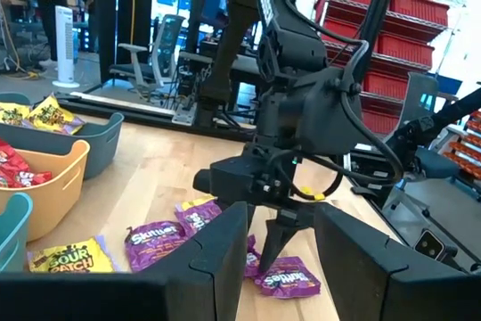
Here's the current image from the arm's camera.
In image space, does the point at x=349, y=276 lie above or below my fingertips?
Below
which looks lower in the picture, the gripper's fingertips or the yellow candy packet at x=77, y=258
The yellow candy packet at x=77, y=258
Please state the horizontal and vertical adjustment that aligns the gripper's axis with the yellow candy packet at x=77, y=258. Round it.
20 cm left, then 14 cm down
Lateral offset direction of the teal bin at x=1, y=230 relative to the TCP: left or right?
Left
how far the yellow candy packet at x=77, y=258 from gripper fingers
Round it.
28 cm
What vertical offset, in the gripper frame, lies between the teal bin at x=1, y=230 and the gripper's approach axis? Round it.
10 cm down
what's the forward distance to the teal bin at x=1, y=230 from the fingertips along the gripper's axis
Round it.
14 cm
